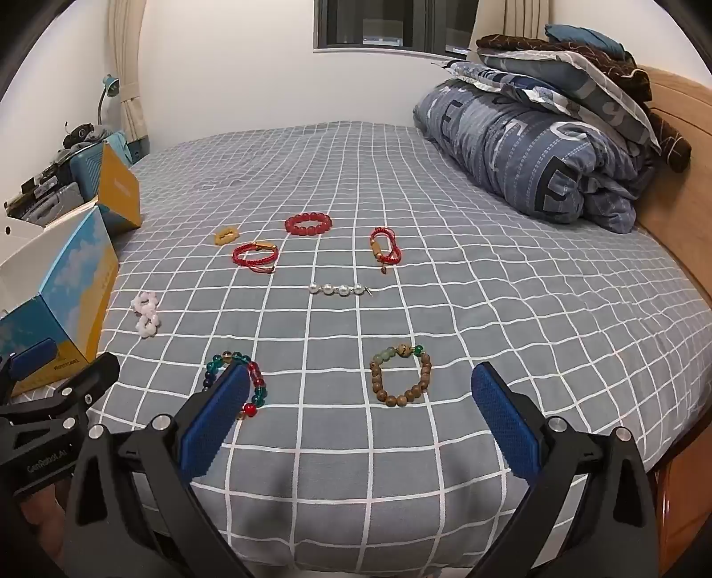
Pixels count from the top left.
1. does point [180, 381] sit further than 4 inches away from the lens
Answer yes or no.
Yes
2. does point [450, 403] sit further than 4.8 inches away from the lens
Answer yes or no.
Yes
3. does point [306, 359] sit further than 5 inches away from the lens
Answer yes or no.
Yes
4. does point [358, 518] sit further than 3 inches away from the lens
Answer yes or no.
Yes
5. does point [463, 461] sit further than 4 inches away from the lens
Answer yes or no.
Yes
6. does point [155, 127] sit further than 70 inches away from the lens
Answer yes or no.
No
